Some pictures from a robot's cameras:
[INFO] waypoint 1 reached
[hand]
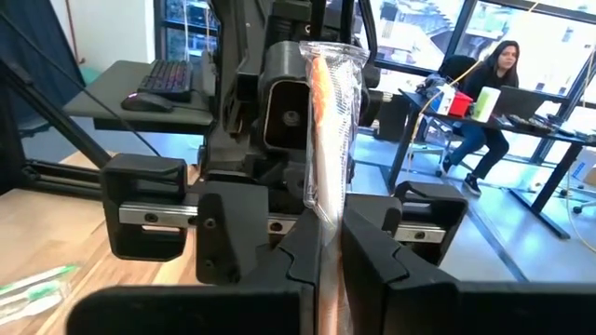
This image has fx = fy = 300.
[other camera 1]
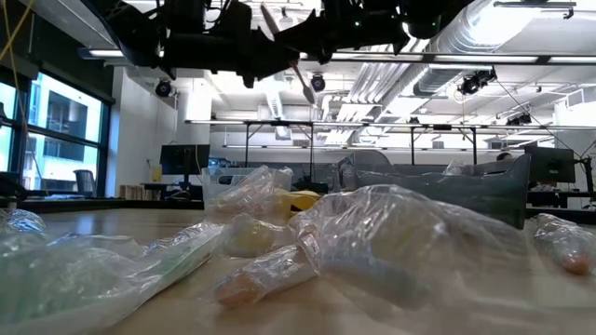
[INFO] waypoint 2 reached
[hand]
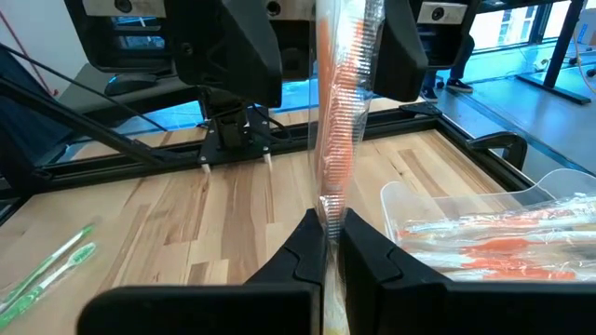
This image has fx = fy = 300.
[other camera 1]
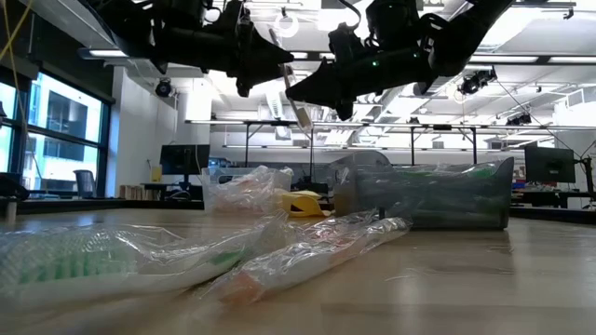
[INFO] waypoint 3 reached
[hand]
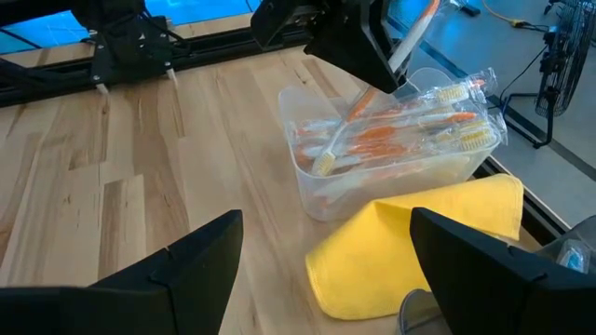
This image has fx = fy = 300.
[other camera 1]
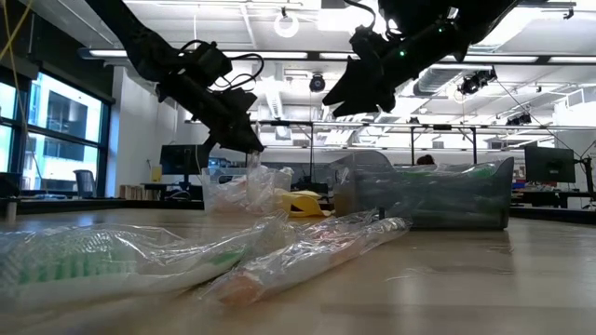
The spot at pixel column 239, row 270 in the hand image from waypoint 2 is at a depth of 0.33 m.
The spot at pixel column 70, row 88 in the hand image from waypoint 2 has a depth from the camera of 0.84 m.
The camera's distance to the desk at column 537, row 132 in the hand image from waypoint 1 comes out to 2.27 m.
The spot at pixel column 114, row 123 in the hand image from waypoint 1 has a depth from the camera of 0.78 m.
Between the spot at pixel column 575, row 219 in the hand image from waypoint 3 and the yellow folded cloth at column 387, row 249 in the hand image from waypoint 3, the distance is 1.53 m.
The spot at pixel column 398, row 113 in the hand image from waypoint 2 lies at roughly 0.59 m from the camera.
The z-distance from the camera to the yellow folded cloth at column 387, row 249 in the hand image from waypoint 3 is 0.27 m.
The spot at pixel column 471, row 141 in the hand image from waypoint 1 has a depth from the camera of 2.88 m.
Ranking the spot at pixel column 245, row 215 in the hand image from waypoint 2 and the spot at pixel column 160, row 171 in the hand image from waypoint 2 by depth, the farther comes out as the spot at pixel column 160, row 171 in the hand image from waypoint 2.
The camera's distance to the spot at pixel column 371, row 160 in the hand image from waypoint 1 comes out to 3.30 m.
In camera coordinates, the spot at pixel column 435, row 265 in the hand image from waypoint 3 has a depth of 0.09 m.
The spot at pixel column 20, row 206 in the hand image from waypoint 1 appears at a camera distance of 0.50 m.
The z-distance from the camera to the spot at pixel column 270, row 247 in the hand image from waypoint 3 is 0.30 m.
